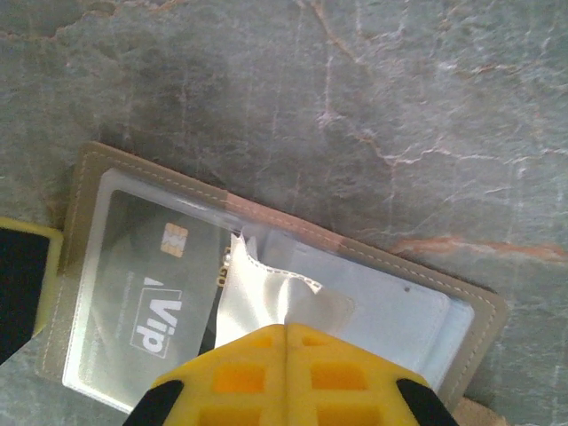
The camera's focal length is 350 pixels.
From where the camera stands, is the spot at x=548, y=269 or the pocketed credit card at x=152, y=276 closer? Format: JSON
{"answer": "spot at x=548, y=269"}
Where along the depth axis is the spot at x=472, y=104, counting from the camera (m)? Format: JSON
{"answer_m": 0.11}
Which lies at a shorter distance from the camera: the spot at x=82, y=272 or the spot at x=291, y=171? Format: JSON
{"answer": "spot at x=291, y=171"}
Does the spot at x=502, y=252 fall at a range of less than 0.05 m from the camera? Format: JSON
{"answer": false}
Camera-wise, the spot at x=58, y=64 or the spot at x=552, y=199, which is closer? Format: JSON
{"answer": "spot at x=552, y=199"}
